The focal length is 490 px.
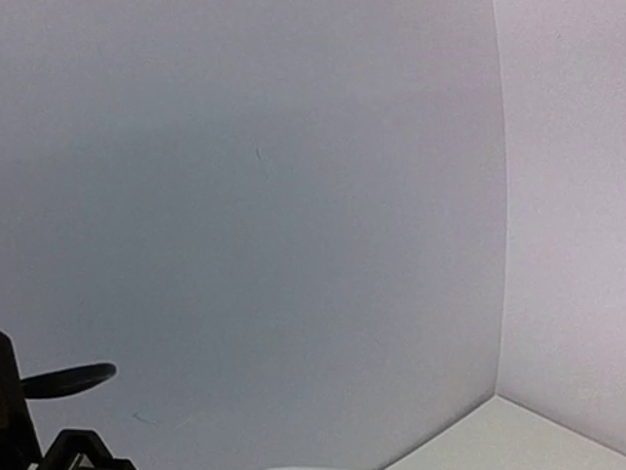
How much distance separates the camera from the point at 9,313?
1.080ft

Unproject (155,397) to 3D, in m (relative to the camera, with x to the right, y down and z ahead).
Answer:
(-0.142, 0.149, 0.417)

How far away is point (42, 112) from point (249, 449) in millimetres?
391

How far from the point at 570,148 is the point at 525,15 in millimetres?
189

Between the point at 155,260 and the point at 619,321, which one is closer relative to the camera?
the point at 155,260

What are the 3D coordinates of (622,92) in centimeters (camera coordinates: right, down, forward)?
(38.7, -17.8, 51.7)

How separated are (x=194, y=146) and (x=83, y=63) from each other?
117 millimetres

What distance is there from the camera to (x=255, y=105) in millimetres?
435

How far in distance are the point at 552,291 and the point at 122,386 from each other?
1.942ft

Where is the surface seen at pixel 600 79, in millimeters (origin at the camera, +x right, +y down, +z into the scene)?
(368, -197, 535)

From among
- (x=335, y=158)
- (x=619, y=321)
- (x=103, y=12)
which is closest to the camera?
(x=103, y=12)

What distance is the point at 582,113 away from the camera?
0.571 meters

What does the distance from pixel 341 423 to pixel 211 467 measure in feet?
0.572

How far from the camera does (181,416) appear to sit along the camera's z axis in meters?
0.436

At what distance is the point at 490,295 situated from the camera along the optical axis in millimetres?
714

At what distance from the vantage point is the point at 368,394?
0.586 m

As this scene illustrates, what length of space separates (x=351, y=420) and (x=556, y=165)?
17.11 inches

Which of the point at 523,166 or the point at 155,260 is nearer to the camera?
the point at 155,260

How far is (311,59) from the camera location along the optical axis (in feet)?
1.517

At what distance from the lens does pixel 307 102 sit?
0.467 metres

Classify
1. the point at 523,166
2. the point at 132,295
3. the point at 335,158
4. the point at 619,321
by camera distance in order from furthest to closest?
the point at 523,166 > the point at 619,321 > the point at 335,158 > the point at 132,295

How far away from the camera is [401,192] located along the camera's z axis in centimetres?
56.2

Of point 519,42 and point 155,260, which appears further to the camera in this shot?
point 519,42
